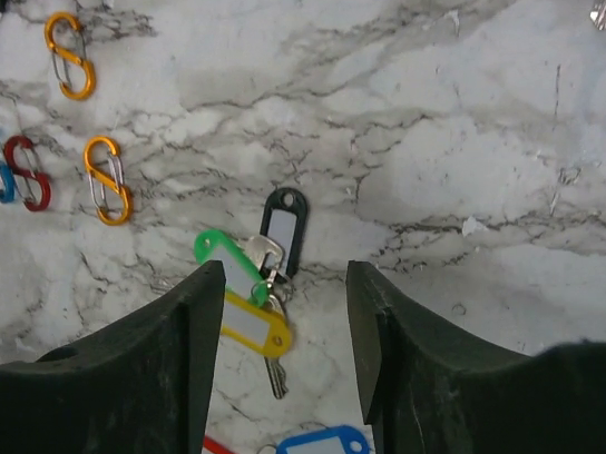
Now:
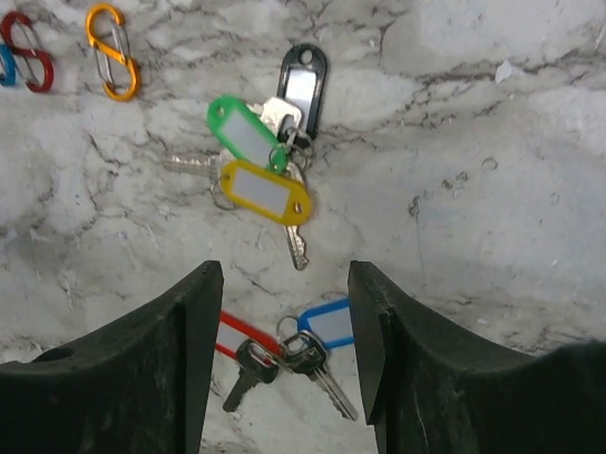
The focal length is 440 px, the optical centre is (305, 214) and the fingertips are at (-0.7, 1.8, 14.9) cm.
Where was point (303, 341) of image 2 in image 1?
out of view
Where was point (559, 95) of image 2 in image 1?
[520, 251]
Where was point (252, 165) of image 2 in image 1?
[235, 296]
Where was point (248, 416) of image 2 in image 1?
out of view
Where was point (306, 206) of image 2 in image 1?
[286, 339]
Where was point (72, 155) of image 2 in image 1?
[63, 270]
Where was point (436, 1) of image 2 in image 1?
[406, 159]
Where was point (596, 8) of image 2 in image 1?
[549, 176]
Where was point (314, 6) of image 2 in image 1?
[296, 153]
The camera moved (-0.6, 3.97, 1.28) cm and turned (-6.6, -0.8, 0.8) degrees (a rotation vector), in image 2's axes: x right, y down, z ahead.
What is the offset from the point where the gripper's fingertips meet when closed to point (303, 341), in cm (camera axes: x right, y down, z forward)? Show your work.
In image 1: out of view, so can't triangulate
Depth ≈ 22.1 cm
Right of the camera = (x − centre x) × depth / focal length = (303 − 305) × 22.1 / 440 = -0.1 cm
Down from the camera = (y − centre y) × depth / focal length = (341 − 214) × 22.1 / 440 = 6.4 cm
From the fingertips = (right, down, depth) − fingertips = (-0.1, 6.4, 22.1) − (-0.7, 1.8, 14.9) = (0.6, 4.6, 7.2) cm
Between the fingers? no
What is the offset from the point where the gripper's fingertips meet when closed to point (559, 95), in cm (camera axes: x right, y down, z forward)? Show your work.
In image 1: (520, 251)
Lens distortion: small
Without the rotation = (520, 251) rotated by (6.6, 0.8, -0.8) degrees = (527, 197)
Disparity in y = 197 − 95 = 102 px
Pixels from centre = 197 − 214 = -17 px
Depth = (focal length × move down − pixels from centre × move ahead) / disparity = (440 × 3.97 − (-17) × 1.28) / 102 = (1746.8 − (-21.76)) / 102 = 1768.56 / 102 = 17.3 cm
Right of the camera ≈ 10.1 cm
Down from the camera ≈ -4.8 cm
From the fingertips = (right, down, depth) − fingertips = (10.1, -4.8, 17.3) − (-0.7, 1.8, 14.9) = (10.8, -6.6, 2.4) cm
Between the fingers? no
